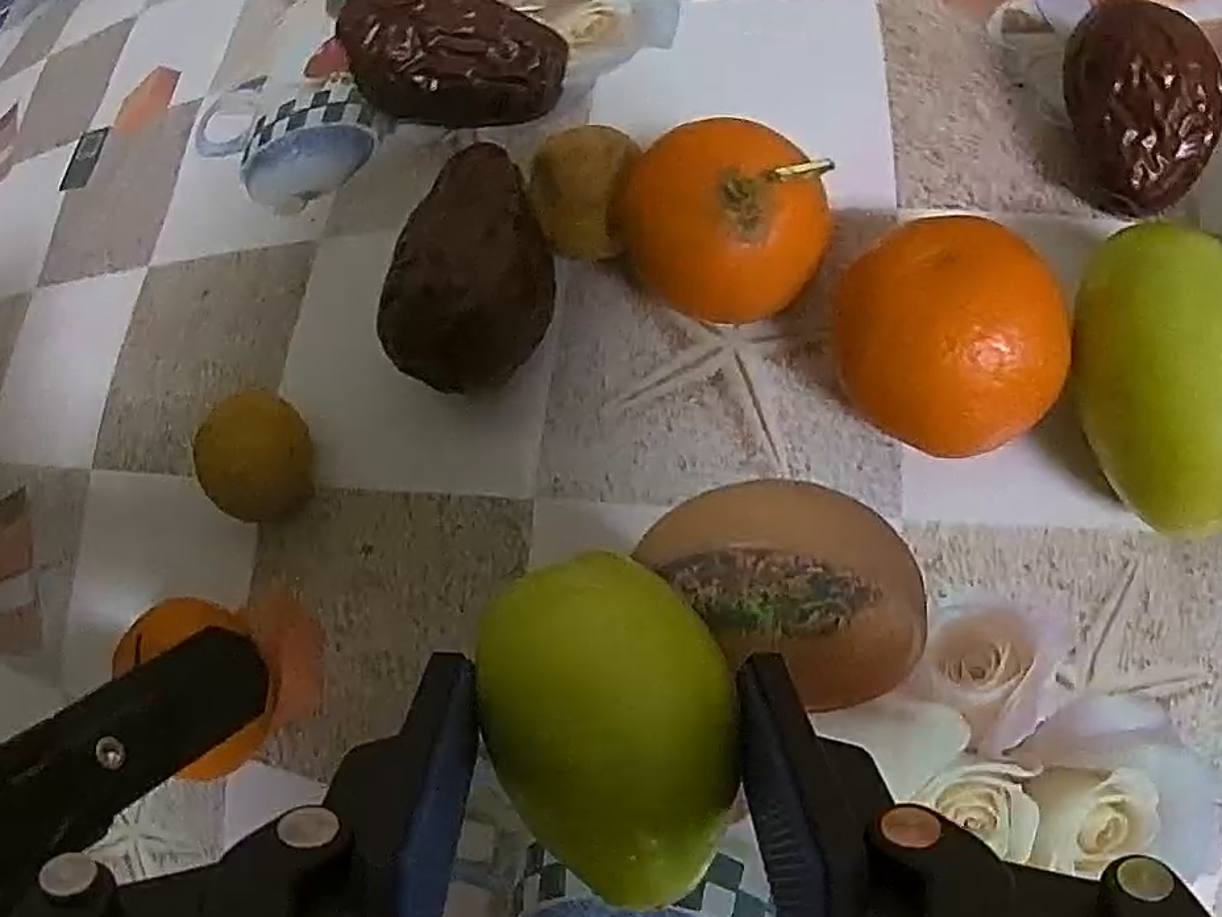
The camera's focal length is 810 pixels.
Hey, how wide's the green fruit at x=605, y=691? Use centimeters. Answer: 3.4
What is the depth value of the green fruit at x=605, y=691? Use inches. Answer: 3.9
